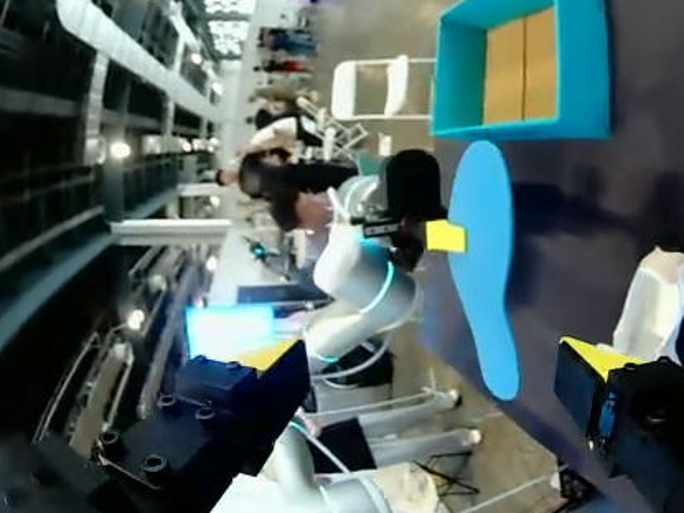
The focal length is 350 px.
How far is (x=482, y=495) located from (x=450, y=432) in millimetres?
649

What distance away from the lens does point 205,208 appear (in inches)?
299.18

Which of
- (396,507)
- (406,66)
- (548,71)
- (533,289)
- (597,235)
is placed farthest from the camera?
(396,507)

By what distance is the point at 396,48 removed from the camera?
3.017 m

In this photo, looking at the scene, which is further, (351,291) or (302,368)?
(351,291)

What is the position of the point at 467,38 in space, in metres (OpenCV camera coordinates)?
(0.269, -0.510, 0.658)

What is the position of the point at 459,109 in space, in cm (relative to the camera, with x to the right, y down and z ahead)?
(25.6, -33.4, 70.6)

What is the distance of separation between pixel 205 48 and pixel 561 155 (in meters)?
8.035

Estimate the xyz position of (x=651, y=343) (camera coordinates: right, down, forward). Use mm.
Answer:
(425, 146, 338)

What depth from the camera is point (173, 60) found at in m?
6.117

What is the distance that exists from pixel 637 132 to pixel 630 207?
0.118 m

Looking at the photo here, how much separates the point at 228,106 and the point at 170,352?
17.846 ft

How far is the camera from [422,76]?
2472mm

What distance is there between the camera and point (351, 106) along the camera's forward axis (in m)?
2.221

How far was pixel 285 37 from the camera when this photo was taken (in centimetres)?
595.7

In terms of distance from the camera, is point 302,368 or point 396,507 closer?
point 302,368

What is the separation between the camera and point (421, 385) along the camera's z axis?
2.916 meters

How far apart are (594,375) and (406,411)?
2.461 metres

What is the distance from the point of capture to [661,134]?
12.16 inches

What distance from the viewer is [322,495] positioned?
1.530 feet

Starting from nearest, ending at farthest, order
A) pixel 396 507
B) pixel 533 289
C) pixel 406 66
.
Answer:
pixel 533 289 → pixel 406 66 → pixel 396 507

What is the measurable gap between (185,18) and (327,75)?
3.885m
